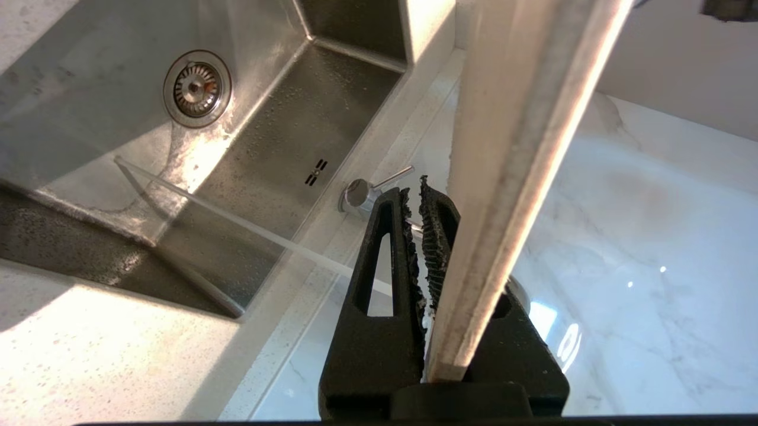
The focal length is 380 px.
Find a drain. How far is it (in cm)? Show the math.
Location: (198, 80)
Opposite edges: (197, 50), (197, 127)
Apparent size = 127 − 50 = 77 px
Real size ≈ 11.4 cm
Depth = focal length × real size ÷ apparent size = 380 × 11.4 ÷ 77 = 56.3 cm
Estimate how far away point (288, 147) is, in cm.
64.6
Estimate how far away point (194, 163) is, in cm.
61.3
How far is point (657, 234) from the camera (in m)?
0.598
